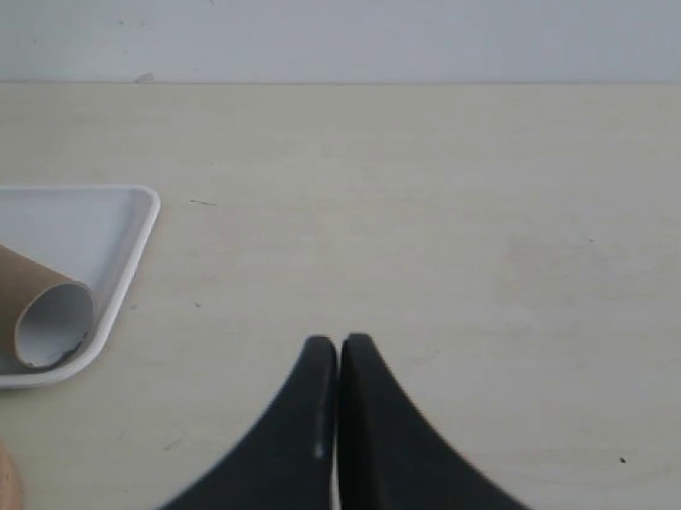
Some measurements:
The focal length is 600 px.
Between the tray at <78, 227> and the spot at pixel <88, 301>, the object deeper in the scene is the tray at <78, 227>.
From the look of it, the spot at pixel <266, 381> is 0.336m from the camera.
The spot at pixel <341, 10> sits 0.603m from the camera.
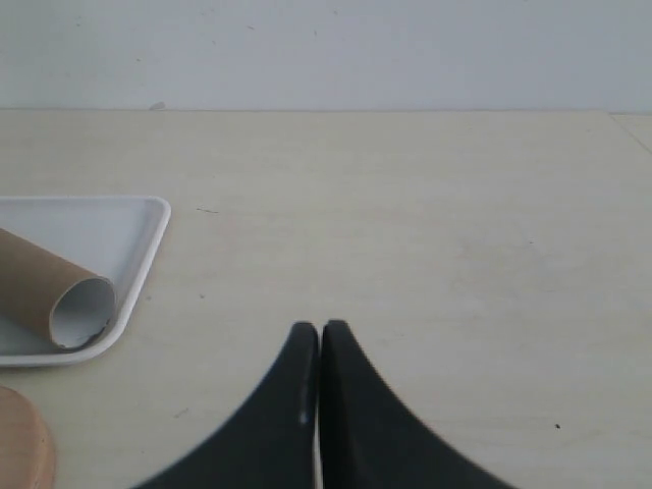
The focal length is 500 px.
Between the tray at <143, 265> and the spot at pixel <415, 437>, the object deeper in the scene is the tray at <143, 265>.
From the look of it, the spot at pixel <123, 455> is 0.278m from the camera.
The spot at pixel <577, 292> sits 0.379m from the camera.
